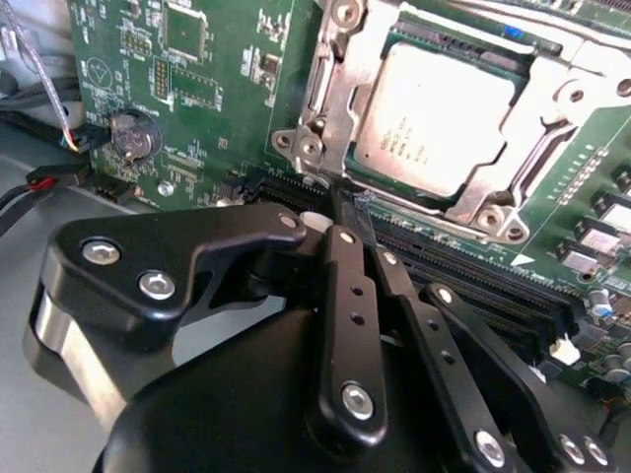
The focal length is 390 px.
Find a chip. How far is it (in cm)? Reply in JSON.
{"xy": [434, 113], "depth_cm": 12.2}
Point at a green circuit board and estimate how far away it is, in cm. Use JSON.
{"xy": [217, 118], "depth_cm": 15.7}
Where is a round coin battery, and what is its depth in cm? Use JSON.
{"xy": [133, 133], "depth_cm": 16.7}
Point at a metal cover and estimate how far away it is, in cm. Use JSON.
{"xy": [333, 94], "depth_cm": 12.9}
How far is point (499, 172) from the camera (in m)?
0.127
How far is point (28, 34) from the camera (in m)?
0.181
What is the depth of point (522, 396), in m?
0.089
